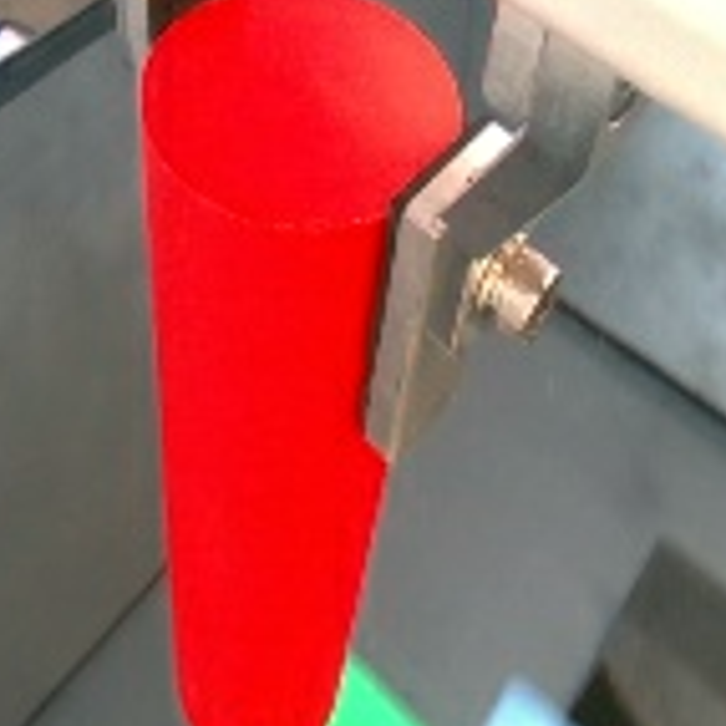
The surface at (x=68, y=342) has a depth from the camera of 0.41 m.
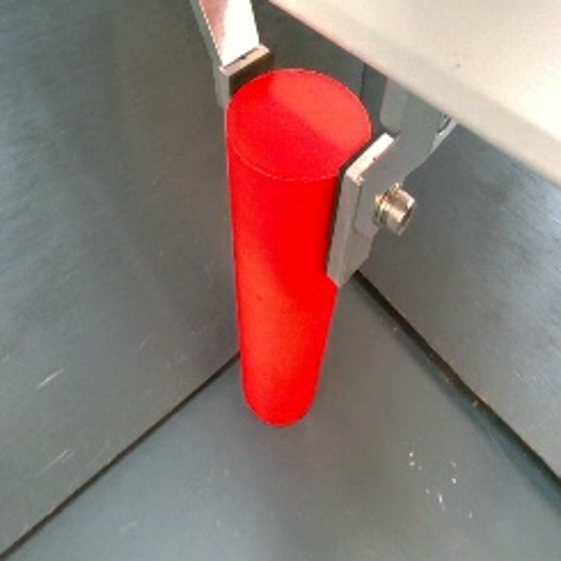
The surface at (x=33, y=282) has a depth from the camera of 0.19 m.
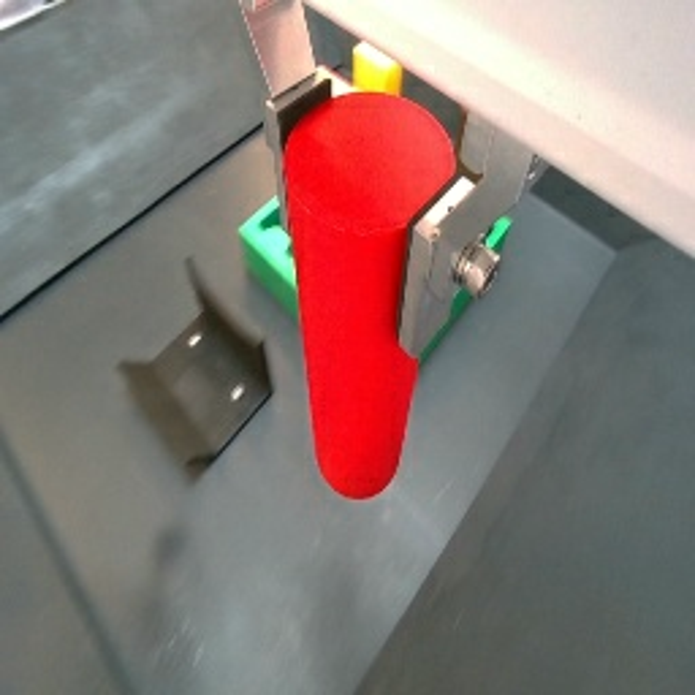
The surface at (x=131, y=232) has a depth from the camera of 0.57 m.
